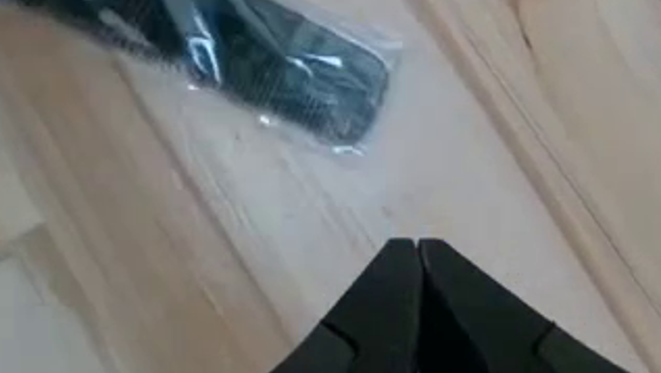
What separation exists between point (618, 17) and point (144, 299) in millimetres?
157

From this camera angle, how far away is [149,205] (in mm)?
170

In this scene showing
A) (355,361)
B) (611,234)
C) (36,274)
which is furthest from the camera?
(611,234)

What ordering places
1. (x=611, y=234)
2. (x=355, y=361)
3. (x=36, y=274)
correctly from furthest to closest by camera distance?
(x=611, y=234), (x=36, y=274), (x=355, y=361)

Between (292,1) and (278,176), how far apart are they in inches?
1.94

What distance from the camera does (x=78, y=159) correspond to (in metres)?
0.170

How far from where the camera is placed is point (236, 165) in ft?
0.576

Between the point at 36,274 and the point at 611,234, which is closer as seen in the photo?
the point at 36,274

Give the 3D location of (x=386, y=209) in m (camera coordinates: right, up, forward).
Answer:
(0.015, -0.006, 0.179)

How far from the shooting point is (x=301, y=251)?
174 millimetres

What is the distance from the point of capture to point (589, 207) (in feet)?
0.617

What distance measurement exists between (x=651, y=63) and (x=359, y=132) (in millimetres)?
93

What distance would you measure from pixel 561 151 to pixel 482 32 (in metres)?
0.041

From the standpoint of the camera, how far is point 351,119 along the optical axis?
7.16 inches

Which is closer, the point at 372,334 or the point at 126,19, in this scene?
the point at 372,334

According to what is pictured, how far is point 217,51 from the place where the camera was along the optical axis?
0.588 feet

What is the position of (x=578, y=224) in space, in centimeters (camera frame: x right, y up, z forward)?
(6.9, -1.0, 18.7)

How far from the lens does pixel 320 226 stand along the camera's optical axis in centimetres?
17.6

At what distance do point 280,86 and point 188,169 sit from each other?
33 mm

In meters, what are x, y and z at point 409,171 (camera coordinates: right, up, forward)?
(0.021, 0.004, 0.182)

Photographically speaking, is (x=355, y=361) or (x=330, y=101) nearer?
(x=355, y=361)

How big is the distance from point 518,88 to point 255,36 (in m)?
0.075

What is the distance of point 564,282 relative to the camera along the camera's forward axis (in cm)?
18.3
